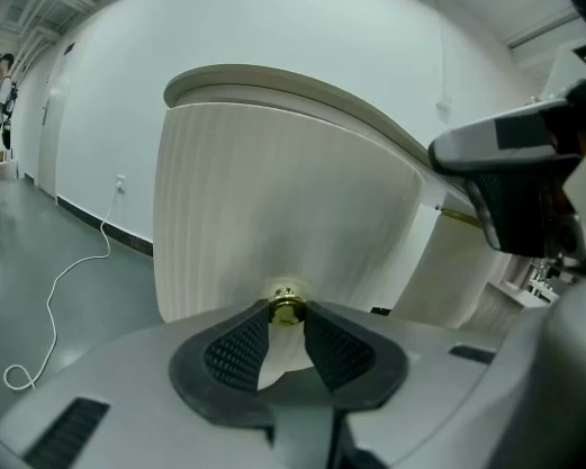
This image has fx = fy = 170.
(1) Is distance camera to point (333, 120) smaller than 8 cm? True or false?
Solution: false
